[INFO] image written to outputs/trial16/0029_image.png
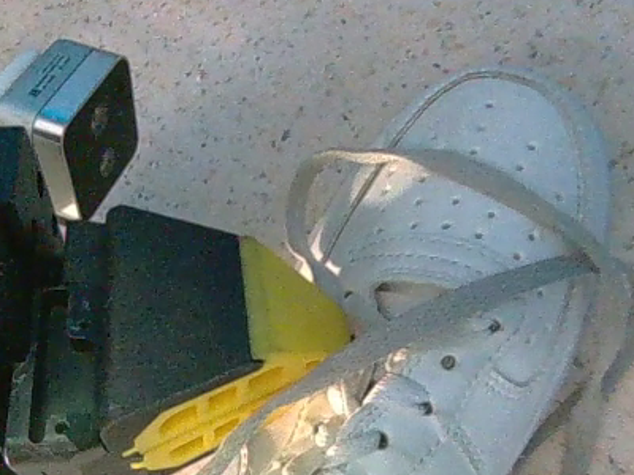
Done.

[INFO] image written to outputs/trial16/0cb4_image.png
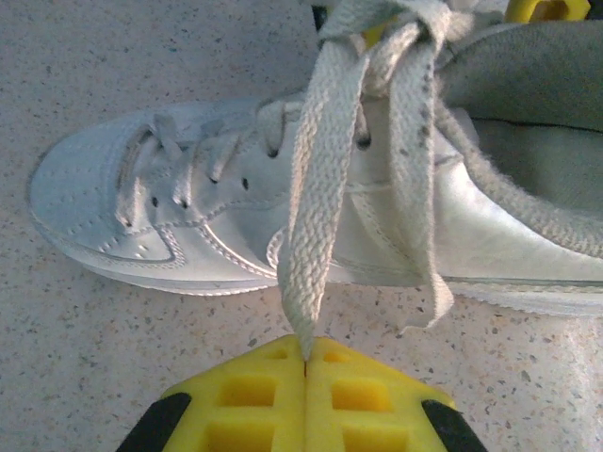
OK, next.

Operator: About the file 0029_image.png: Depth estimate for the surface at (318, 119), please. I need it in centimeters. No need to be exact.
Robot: roughly 27 centimetres
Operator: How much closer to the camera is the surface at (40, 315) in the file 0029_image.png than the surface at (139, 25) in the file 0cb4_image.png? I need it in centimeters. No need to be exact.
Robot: 12 centimetres
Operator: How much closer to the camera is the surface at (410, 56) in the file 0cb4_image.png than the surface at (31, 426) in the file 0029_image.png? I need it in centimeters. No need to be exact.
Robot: 5 centimetres
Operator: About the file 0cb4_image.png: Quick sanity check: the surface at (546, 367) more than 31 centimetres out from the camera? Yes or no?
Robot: no
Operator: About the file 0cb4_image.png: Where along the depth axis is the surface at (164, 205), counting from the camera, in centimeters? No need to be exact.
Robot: roughly 12 centimetres
